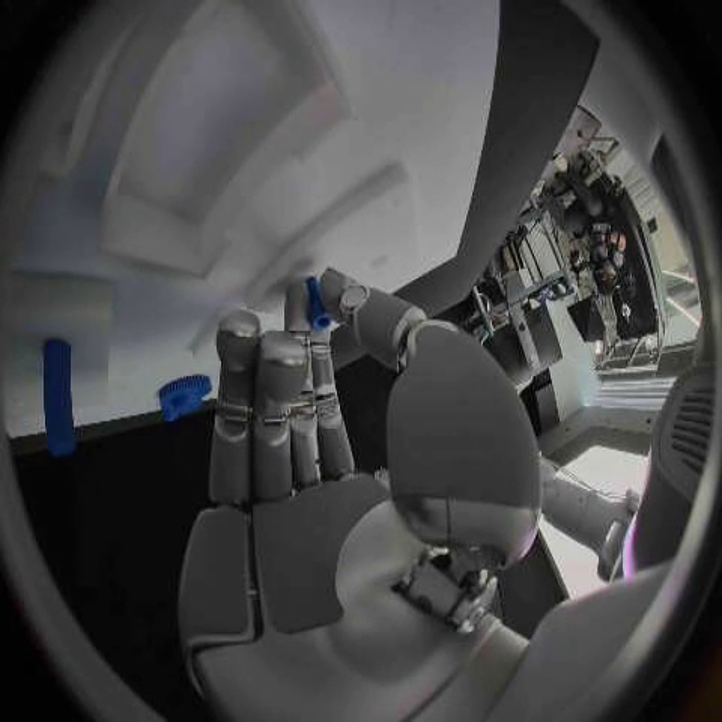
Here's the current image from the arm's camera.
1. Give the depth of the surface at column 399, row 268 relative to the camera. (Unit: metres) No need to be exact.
0.18 metres
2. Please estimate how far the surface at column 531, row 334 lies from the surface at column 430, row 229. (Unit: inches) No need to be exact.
52 inches
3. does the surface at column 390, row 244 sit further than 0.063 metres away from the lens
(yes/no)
yes
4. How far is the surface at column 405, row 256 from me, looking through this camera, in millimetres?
162 millimetres
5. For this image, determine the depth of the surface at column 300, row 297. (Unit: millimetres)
116 millimetres
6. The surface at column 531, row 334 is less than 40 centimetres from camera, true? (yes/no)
no
